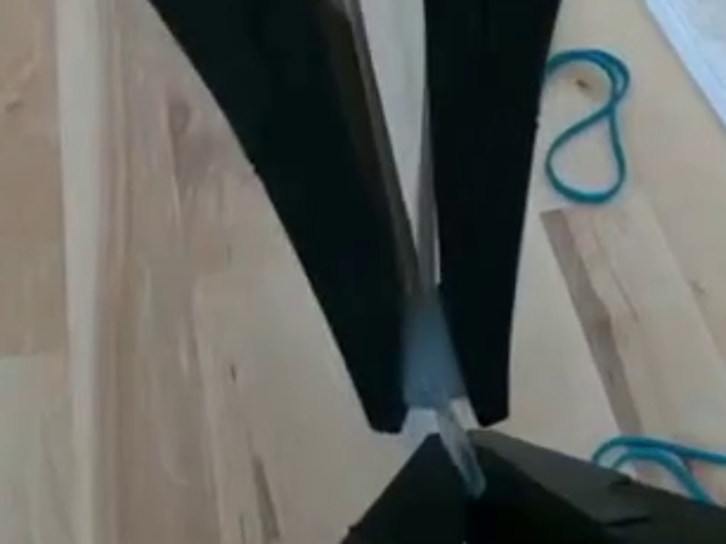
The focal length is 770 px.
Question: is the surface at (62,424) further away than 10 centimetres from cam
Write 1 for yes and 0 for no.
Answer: 1

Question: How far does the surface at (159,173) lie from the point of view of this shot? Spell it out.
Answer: thirty-one centimetres

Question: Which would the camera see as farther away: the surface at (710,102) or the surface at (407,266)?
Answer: the surface at (710,102)

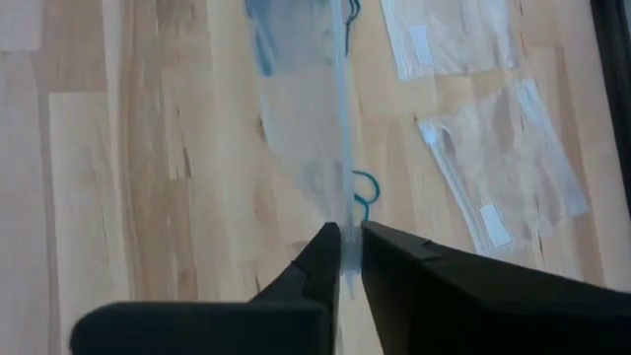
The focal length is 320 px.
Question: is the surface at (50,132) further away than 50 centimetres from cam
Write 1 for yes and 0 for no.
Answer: 0

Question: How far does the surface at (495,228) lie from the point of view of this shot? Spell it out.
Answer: thirty-three centimetres

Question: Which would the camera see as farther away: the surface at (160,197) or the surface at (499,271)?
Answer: the surface at (160,197)

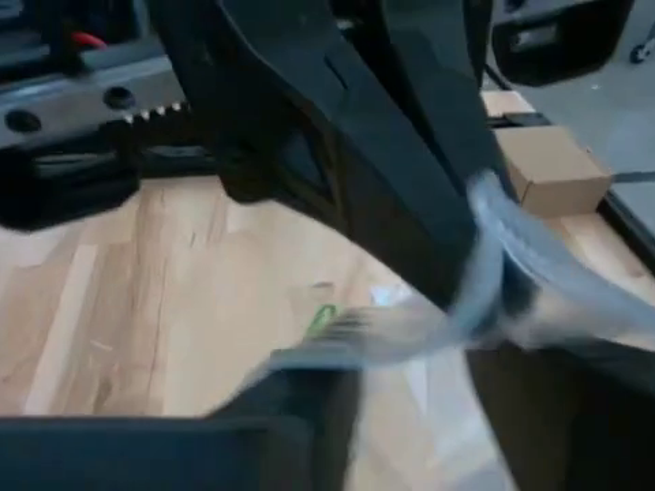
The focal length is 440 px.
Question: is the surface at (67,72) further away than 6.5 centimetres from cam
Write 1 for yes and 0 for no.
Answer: 1

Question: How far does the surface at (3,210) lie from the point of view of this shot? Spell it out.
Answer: eleven centimetres

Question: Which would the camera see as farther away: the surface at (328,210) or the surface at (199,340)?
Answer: the surface at (199,340)

